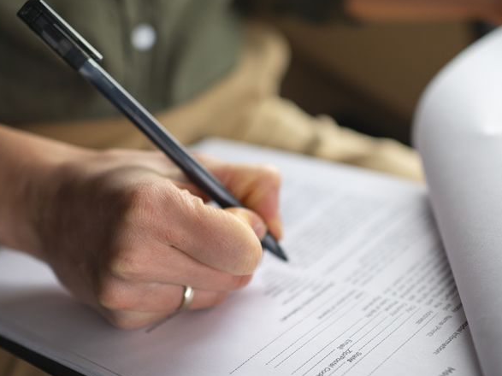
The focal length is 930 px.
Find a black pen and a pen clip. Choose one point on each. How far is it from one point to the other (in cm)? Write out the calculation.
Black pen: pixel (125, 102), depth ≈ 34.2 cm
Pen clip: pixel (57, 33), depth ≈ 33.3 cm
Offset across the image ≈ 3.3 cm
Depth offset = 34.2 - 33.3 = 0.9 cm
Total distance = √(offset across the image² + depth offset²) = √(3.3² + 0.9²) = 3.4 cm
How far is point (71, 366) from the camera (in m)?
0.33
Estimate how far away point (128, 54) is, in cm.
46.6
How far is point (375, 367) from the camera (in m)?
0.31
